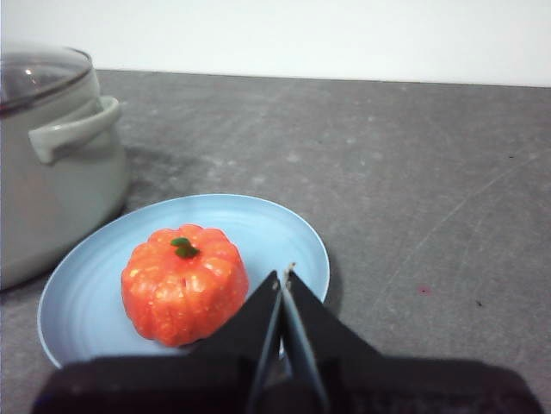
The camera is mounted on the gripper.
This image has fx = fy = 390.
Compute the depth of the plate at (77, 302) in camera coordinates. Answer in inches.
10.9 in

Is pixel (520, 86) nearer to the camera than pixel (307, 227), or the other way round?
Pixel (307, 227)

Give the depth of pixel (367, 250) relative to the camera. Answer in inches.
12.8 in

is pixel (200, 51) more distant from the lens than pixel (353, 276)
Yep

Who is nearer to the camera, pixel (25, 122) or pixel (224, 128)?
Pixel (25, 122)

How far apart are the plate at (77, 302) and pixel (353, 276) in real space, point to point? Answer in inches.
8.0 in

